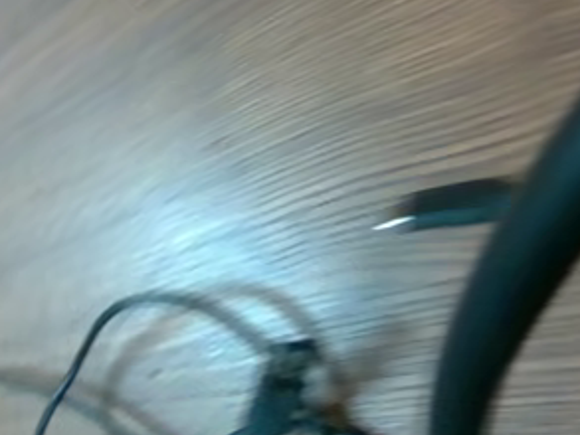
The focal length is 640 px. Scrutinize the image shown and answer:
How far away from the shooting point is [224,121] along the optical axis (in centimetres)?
21.9

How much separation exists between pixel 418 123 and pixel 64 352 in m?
0.178

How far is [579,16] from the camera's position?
0.519ft

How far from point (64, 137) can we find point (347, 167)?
137mm

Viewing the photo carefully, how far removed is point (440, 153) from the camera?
0.578 ft

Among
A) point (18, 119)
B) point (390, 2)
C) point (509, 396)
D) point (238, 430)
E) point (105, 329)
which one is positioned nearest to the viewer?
point (509, 396)

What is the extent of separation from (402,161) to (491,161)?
0.081 feet

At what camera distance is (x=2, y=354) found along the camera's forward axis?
292mm

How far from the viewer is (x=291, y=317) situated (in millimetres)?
202

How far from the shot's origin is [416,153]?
0.180 m

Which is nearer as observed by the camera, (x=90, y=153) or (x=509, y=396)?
(x=509, y=396)

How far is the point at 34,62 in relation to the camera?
0.282 metres

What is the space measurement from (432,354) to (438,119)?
0.209 ft

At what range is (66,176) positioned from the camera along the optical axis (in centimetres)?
26.7

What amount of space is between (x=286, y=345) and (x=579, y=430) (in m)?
0.085

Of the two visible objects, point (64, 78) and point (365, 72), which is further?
point (64, 78)

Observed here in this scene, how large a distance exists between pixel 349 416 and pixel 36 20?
216 mm

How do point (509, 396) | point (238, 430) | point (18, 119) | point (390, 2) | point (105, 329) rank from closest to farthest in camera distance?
point (509, 396) → point (390, 2) → point (238, 430) → point (105, 329) → point (18, 119)

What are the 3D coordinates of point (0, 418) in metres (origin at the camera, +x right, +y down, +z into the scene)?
(-0.137, 0.095, 0.292)

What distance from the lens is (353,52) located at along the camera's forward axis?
7.56 inches

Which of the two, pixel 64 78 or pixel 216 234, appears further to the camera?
pixel 64 78

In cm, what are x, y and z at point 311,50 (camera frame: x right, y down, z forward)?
(0.6, -5.1, 20.0)

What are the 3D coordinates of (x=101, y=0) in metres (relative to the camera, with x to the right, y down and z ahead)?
(-0.076, -0.087, 0.257)
